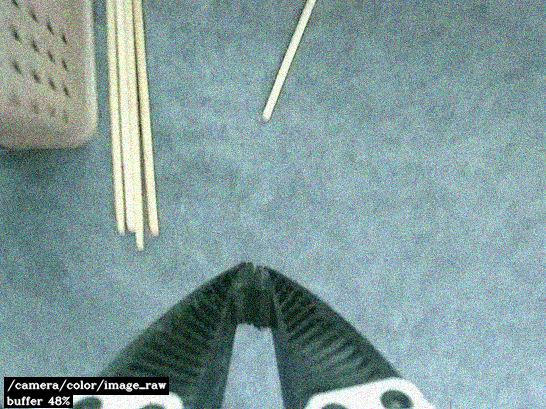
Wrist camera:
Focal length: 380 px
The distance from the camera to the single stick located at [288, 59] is 261 millimeters.
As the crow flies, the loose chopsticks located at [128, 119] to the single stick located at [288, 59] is 114 millimeters.
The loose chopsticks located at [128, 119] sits 254 millimeters from the camera.
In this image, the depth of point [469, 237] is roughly 267 millimeters.
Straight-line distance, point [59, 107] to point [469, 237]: 274 millimeters.
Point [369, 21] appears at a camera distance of 266 millimeters.
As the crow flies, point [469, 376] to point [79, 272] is 274 millimeters.
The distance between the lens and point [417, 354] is 267 millimeters.
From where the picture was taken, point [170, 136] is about 257 millimeters away.
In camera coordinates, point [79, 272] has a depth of 254 millimeters.
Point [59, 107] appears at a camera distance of 225 millimeters.
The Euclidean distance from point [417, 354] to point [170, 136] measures 225 millimeters.
